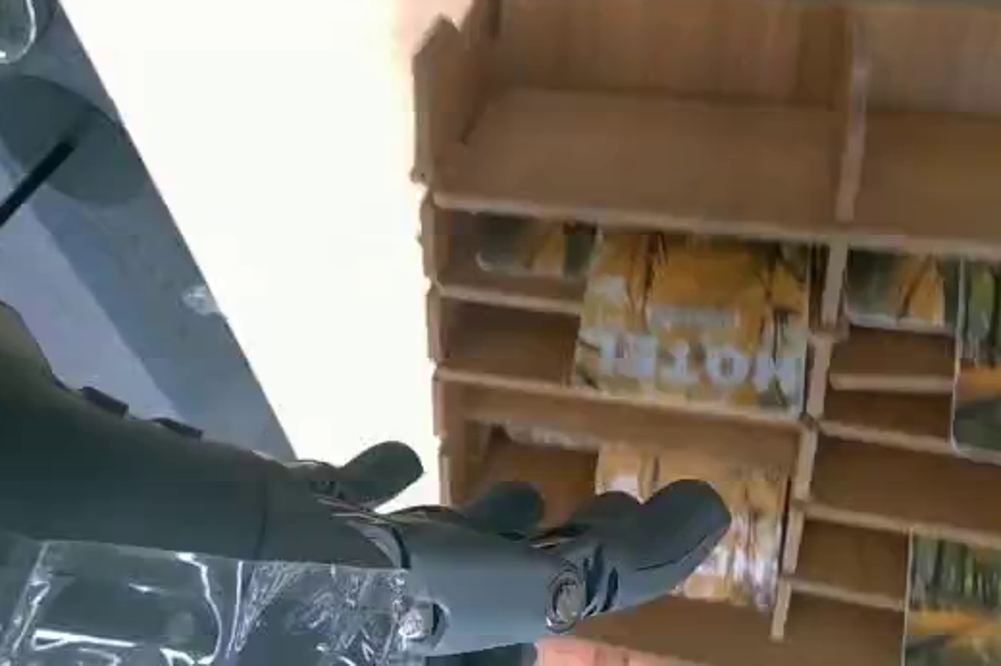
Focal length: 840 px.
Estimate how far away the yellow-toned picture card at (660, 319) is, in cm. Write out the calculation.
Real size ~ 5.5 cm
Opposite edges: (579, 312), (807, 332)
Size in pixels = sqrt((807 - 579)**2 + (332 - 312)**2) = 229 px
Distance from the camera = focal length * real size / size in pixels = 840 * 5.5 / 229 = 20.2 cm
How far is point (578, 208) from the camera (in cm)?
20.1
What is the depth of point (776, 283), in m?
0.20
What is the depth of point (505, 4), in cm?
23.1
